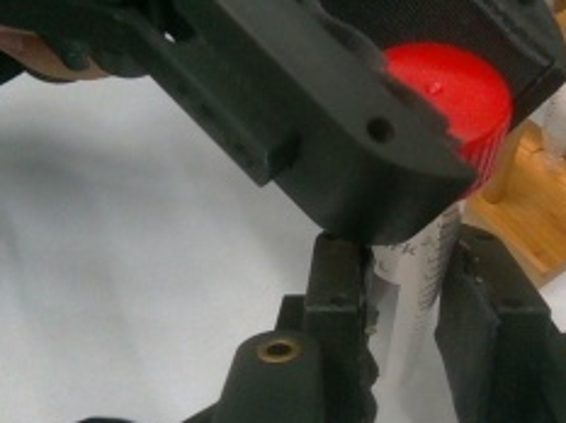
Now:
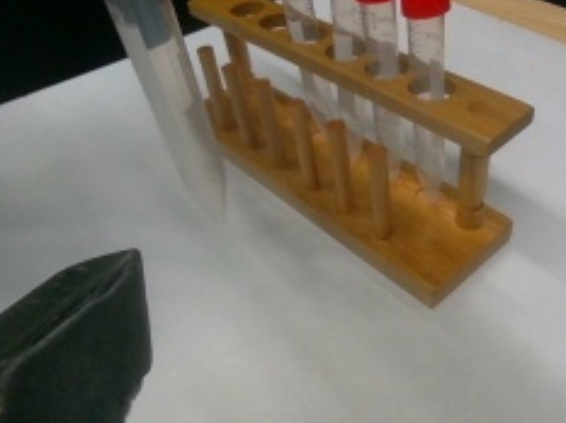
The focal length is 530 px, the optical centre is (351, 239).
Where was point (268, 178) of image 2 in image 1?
hidden
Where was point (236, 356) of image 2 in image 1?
hidden
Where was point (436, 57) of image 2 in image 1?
out of view
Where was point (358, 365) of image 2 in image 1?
hidden
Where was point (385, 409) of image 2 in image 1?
hidden
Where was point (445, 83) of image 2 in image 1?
out of view
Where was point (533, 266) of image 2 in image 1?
out of view
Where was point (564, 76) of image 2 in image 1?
out of view
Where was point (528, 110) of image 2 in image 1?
out of view
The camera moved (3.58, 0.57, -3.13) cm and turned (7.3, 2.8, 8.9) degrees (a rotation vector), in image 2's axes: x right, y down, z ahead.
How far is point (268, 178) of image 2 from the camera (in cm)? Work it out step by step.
Match in image 1: hidden, so can't triangulate
Depth ≈ 33.1 cm
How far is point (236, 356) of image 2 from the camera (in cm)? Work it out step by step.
Match in image 1: hidden, so can't triangulate
Depth ≈ 25.7 cm
